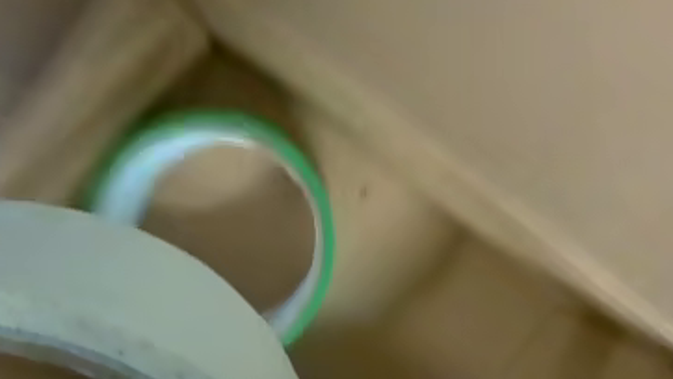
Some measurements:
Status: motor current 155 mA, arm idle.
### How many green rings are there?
One

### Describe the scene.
A blurry close-up shows a ring with a green edge and a pale inner side, resting among tan, cardboard-like surfaces. A larger, pale rounded object partly covers it at the lower left. A broad tan panel fills the upper right.

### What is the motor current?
155 mA

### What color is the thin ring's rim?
Green

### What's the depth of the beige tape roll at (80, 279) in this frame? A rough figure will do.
Roughly 68 millimetres from the viewpoint.

